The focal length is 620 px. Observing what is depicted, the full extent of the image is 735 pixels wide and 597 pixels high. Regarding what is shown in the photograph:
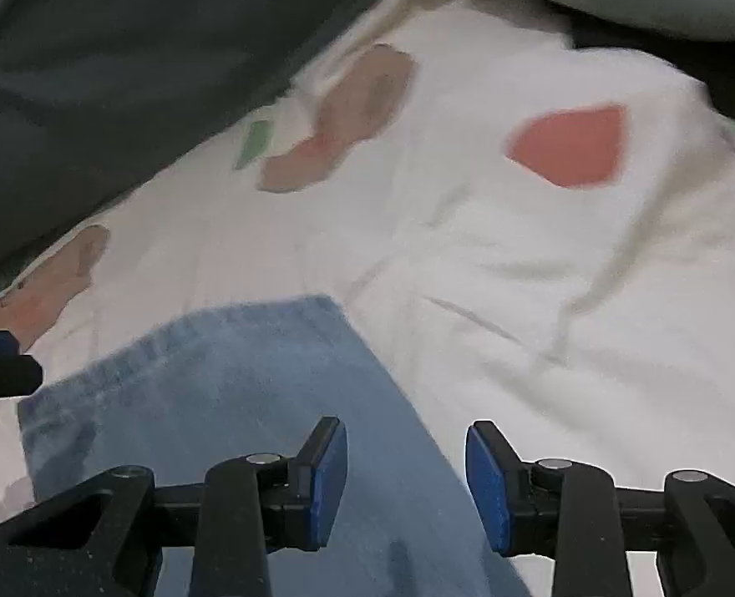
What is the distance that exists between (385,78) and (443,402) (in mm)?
251

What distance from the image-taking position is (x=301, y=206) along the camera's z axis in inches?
17.63

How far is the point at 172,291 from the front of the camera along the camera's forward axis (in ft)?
1.479

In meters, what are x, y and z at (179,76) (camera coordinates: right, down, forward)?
(-0.164, -0.188, 0.491)

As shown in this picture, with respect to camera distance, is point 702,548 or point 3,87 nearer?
point 702,548

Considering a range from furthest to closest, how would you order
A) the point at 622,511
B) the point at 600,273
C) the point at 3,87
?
the point at 3,87, the point at 600,273, the point at 622,511

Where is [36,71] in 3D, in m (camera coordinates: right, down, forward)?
(-0.292, -0.194, 0.461)

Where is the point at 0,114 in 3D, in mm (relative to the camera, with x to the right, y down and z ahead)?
(-336, -163, 475)

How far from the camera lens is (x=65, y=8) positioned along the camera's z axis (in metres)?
0.434

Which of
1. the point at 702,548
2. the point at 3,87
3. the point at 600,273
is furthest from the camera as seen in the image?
the point at 3,87

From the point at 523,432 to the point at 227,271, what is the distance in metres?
0.238

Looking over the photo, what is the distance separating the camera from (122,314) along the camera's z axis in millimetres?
460

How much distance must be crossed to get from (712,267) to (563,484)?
295 mm

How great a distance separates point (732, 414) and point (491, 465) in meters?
0.238

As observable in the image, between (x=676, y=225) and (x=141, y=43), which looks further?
(x=141, y=43)

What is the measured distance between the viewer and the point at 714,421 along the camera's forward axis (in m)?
0.279

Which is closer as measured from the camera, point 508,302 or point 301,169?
point 508,302

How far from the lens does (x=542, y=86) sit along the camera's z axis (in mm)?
377

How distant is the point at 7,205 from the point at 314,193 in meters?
0.317

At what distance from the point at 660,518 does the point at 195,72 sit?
1.658 feet

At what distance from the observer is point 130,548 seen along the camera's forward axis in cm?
7.3

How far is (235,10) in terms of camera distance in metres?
0.463

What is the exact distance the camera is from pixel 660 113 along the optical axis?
341mm
